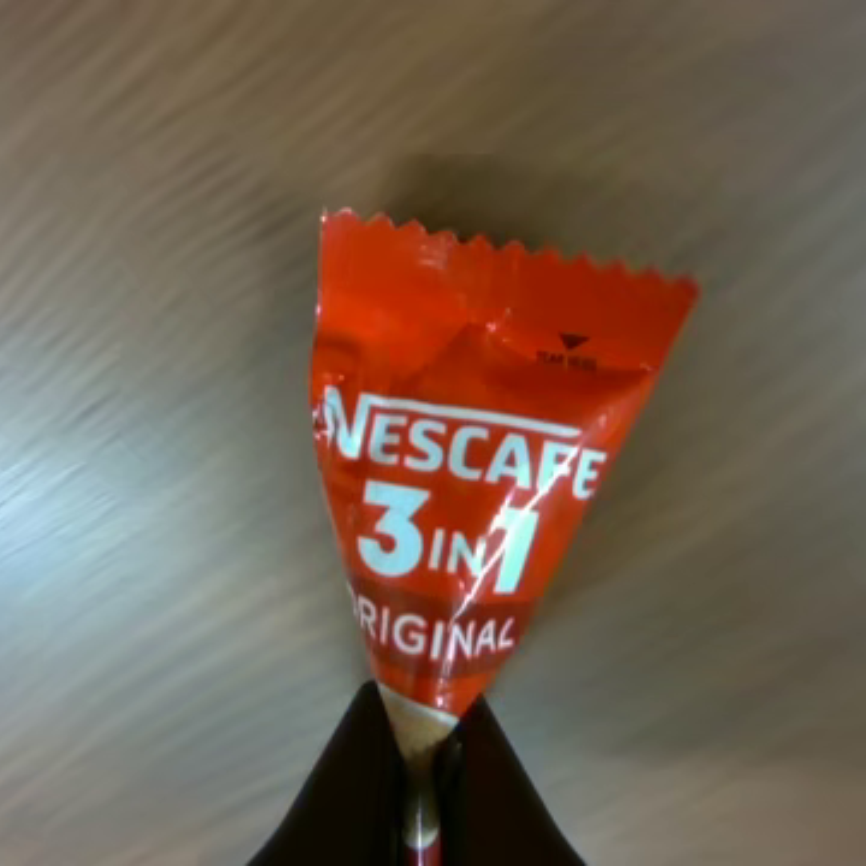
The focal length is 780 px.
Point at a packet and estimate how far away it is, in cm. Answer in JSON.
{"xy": [489, 345], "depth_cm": 7.3}
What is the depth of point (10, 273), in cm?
8.6
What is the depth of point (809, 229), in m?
0.08
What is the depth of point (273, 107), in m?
0.08
